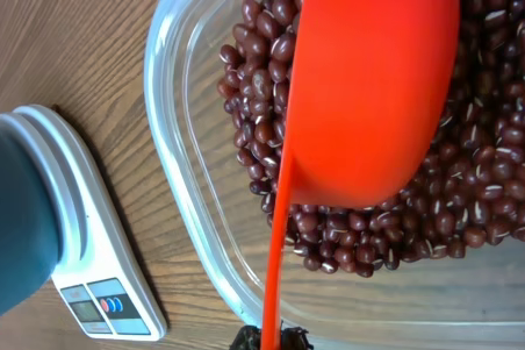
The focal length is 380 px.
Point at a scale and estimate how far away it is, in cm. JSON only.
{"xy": [101, 285], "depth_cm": 31.9}
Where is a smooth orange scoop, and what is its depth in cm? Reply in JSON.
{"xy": [375, 52], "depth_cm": 8.4}
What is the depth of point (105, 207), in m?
0.290
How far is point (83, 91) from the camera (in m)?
0.285
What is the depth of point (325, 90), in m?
0.087
